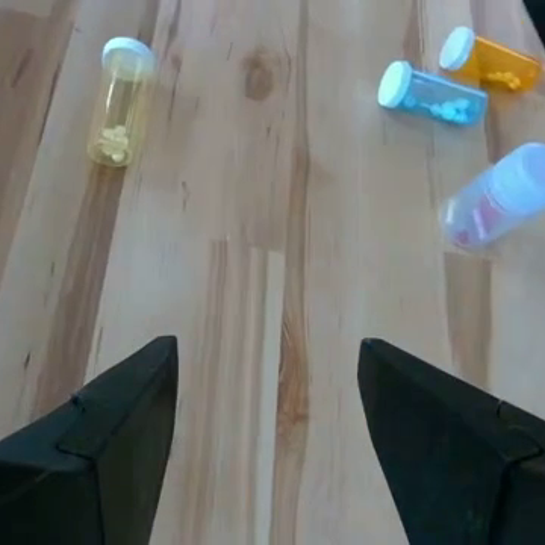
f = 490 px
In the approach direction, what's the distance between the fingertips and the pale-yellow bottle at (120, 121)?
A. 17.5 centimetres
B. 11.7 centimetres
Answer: A.
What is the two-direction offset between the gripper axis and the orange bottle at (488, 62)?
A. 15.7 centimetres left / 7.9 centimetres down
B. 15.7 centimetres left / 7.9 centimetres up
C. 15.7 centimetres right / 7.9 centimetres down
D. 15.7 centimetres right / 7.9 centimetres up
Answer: D.
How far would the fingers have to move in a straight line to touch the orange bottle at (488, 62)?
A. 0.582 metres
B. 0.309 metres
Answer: B.
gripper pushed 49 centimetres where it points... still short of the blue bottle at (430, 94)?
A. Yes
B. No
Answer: B.
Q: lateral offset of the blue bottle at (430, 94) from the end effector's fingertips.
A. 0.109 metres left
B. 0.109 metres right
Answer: B.
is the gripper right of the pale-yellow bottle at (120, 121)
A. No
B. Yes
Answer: B.
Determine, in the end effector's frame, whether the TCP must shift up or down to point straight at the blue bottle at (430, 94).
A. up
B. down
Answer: A.
